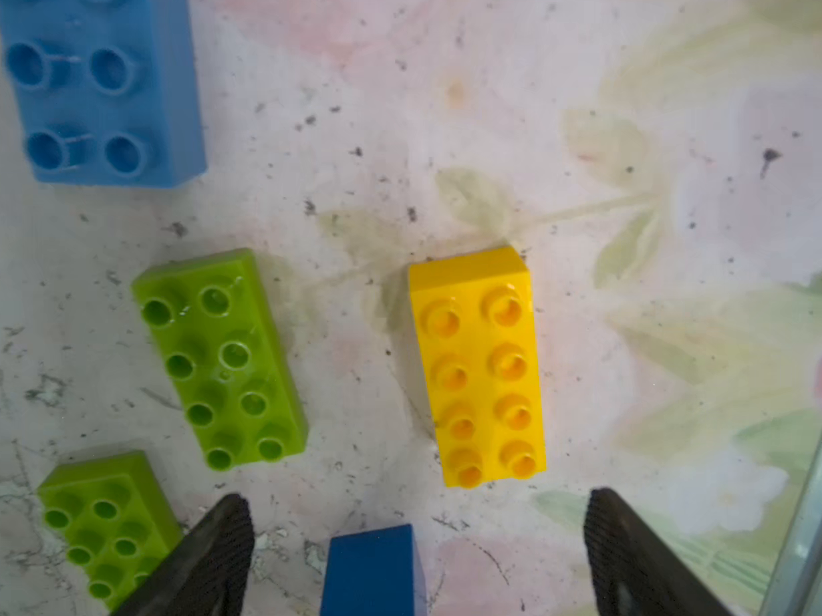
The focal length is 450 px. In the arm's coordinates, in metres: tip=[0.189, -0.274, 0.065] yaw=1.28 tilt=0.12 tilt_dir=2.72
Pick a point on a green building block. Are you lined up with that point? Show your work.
Green building block: pixel (203, 303)
Going straight down, the gripper lands at: (417, 367)
Offset right in the picture ≈ -0.057 m
Offset up in the picture ≈ 0.030 m
Picture right, in the arm's axes = (cos(yaw), sin(yaw)) = (cos(1.28), sin(1.28)) = (0.287, 0.958)
Picture up, in the arm's axes = (-sin(yaw), cos(yaw)) = (-0.958, 0.287)
Move = offset right × picture right + offset up × picture up = -0.057 × (0.287, 0.958) + 0.030 × (-0.958, 0.287) = (-0.045, -0.046) m
Target = tip + move = (0.189, -0.274) + (-0.045, -0.046) = (0.144, -0.320) m
Length of the move = √((-0.045)² + (-0.046)²) = 0.064 m
Lined up (within 0.02 m)? 0.064 ≥ 0.02, so no
